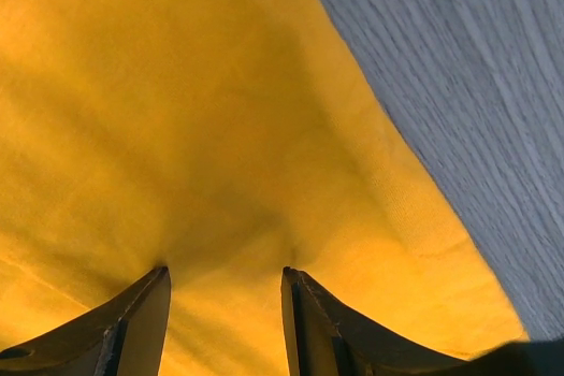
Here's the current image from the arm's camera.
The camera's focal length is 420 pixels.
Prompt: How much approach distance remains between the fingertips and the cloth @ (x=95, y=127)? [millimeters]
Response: 14

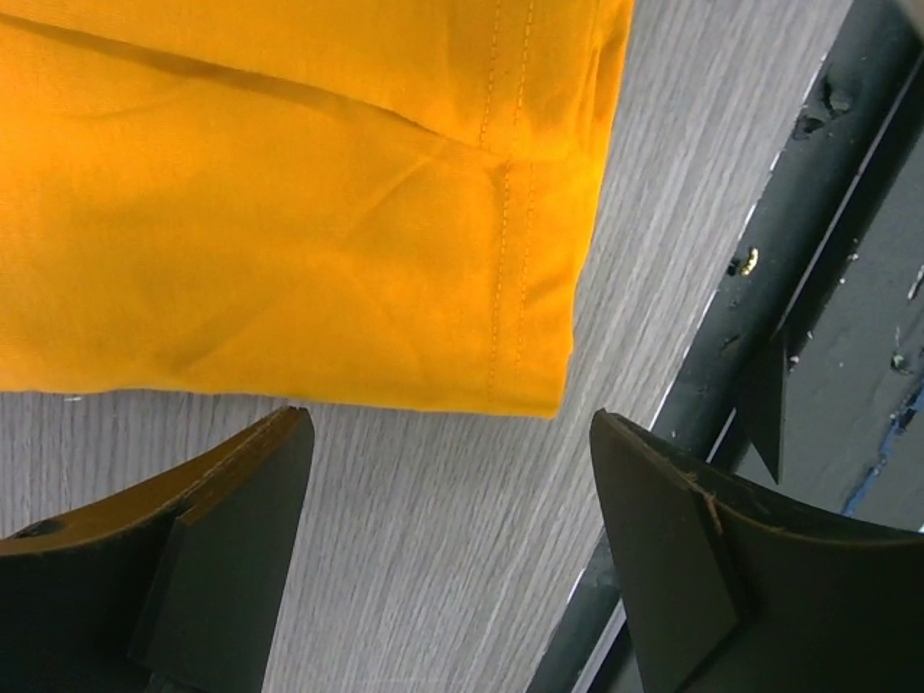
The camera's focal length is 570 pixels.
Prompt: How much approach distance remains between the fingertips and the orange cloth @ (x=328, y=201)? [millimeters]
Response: 36

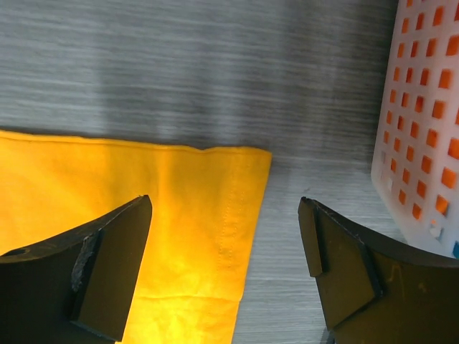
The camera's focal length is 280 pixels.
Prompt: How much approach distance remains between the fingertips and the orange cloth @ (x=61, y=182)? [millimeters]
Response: 12

